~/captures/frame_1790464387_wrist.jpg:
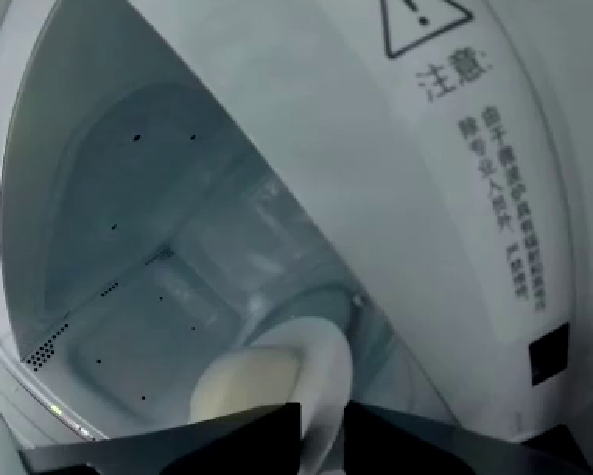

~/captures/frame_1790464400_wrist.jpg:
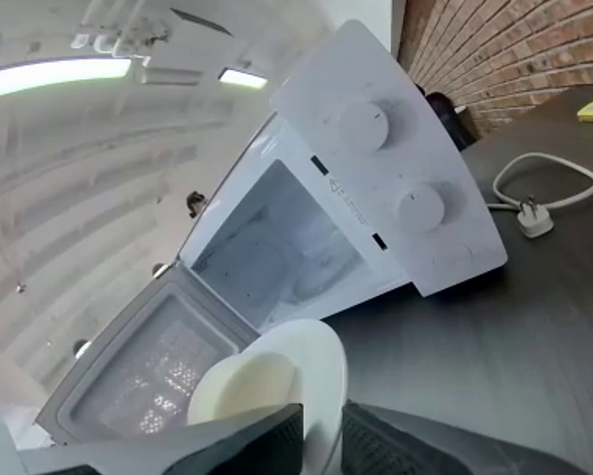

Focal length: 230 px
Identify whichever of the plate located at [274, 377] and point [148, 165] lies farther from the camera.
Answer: point [148, 165]
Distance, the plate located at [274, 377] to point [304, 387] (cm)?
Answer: 1.9
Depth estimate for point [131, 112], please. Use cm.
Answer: 285.0
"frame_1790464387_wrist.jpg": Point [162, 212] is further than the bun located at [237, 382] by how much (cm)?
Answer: 14.7
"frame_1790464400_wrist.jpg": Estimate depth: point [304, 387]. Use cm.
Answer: 10.9
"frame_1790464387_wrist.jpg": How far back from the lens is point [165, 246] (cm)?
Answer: 34.1
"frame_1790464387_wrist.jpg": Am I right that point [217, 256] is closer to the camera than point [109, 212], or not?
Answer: no
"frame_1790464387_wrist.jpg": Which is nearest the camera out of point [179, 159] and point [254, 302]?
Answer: point [179, 159]
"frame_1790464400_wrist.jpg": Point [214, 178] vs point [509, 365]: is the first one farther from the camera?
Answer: yes
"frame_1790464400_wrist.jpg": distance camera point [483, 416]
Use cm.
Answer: 9.8
